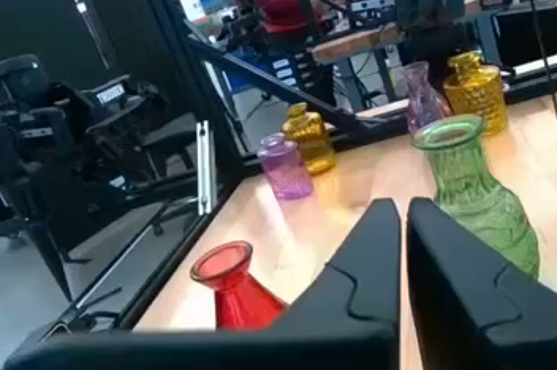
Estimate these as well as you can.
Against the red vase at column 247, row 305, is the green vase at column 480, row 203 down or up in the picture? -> up
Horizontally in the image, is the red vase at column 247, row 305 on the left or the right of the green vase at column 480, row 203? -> left
